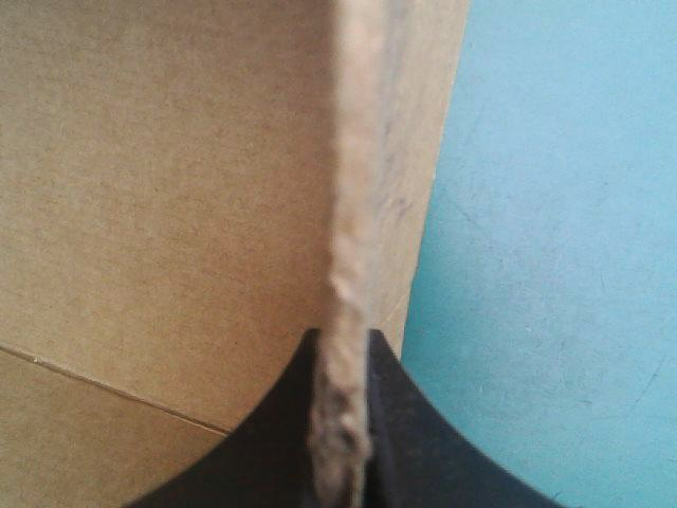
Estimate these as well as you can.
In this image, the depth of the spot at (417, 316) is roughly 12 in.
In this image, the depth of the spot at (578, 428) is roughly 12 in.
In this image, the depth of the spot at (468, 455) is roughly 3 in.
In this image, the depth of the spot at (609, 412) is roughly 12 in.
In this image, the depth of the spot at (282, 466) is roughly 3 in.
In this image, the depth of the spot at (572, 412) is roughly 12 in.
